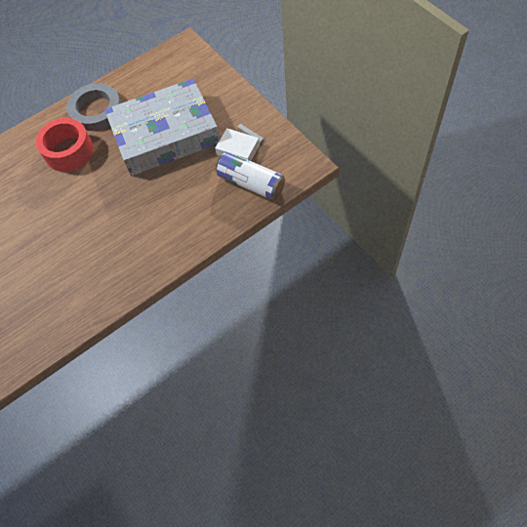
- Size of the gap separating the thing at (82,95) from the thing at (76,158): 0.5 inches
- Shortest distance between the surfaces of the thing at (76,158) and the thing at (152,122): 2.0 inches
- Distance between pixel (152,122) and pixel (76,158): 6.8 inches
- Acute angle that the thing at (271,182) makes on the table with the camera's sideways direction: 30 degrees
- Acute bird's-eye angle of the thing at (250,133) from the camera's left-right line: 41 degrees
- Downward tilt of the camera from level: 62 degrees
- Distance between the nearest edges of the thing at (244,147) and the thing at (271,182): 0.3 inches
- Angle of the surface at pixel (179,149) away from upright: 0 degrees
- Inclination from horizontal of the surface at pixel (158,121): 0 degrees
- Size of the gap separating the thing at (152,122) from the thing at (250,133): 1.8 inches
